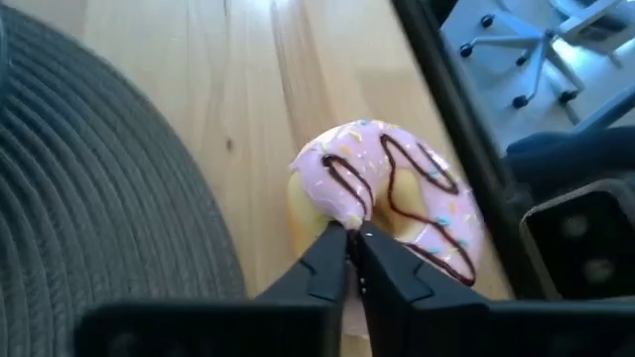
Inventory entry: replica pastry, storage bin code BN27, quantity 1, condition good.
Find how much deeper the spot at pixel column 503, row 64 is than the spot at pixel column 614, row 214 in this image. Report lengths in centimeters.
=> Roughly 185.5 cm.
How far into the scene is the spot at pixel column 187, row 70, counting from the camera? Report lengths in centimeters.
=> About 16.2 cm from the camera.
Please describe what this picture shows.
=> A donut with pale purple icing, dark drizzled lines and sprinkles lies on a wooden surface beside a dark woven mat, with black gripper fingers in front of it and part of an office chair base in the background.
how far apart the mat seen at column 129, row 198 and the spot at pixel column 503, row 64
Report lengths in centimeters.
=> The distance is about 232.8 cm.
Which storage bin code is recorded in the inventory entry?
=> Bin code BN27
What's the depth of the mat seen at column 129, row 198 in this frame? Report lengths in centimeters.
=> I'd say 12.3 cm.
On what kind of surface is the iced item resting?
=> A light wooden tabletop
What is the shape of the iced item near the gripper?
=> It is ring-shaped, with a hole in the middle.
